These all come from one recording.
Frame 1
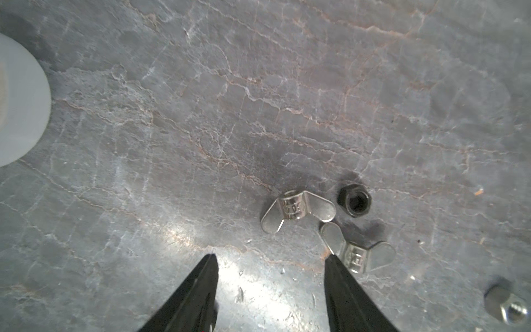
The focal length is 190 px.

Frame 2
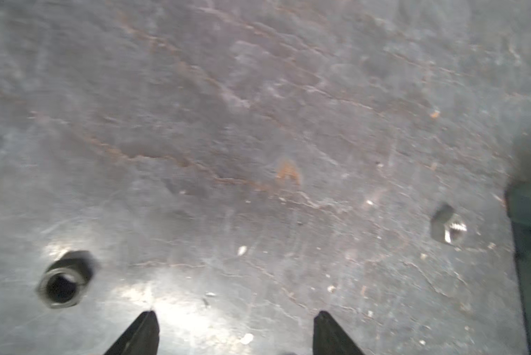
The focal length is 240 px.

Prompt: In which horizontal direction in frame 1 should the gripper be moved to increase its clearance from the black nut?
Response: left

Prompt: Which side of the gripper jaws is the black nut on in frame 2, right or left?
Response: left

